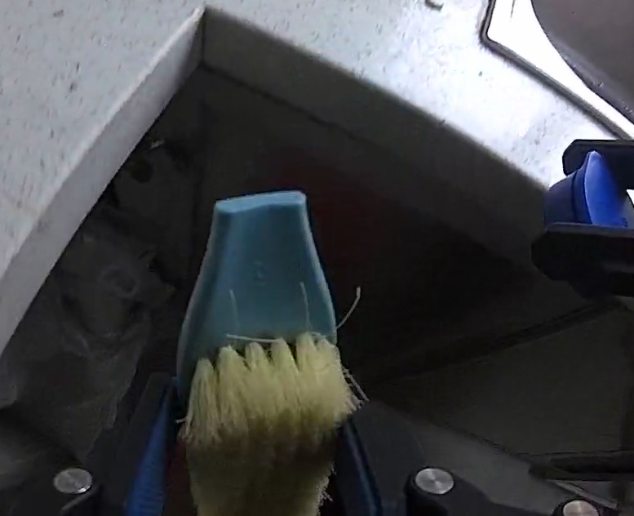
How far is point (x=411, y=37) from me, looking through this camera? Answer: 10.6 in or so.
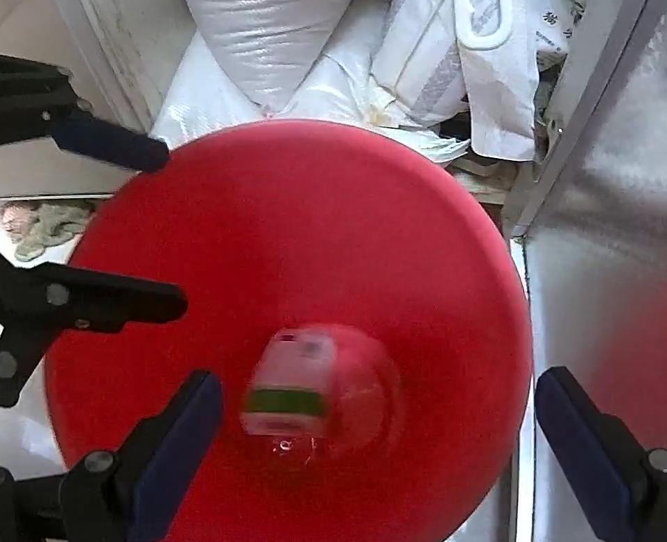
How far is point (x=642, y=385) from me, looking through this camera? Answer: 6.1 in or so.
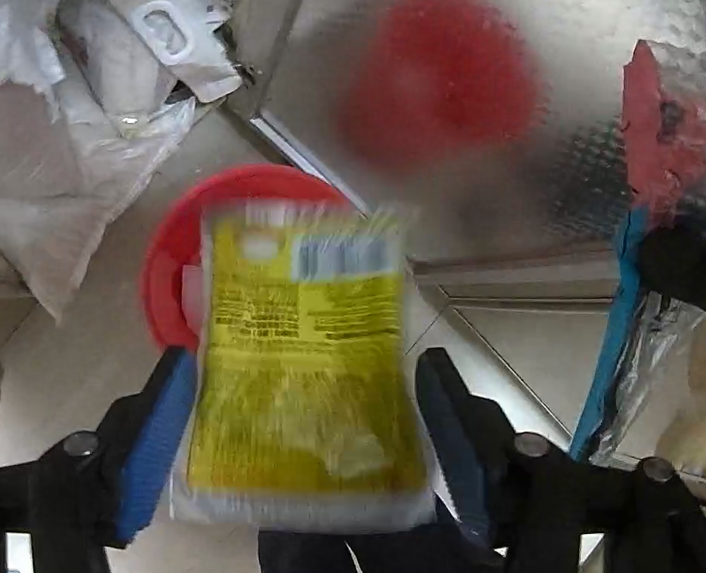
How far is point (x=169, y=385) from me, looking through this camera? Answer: 3.7 in or so.
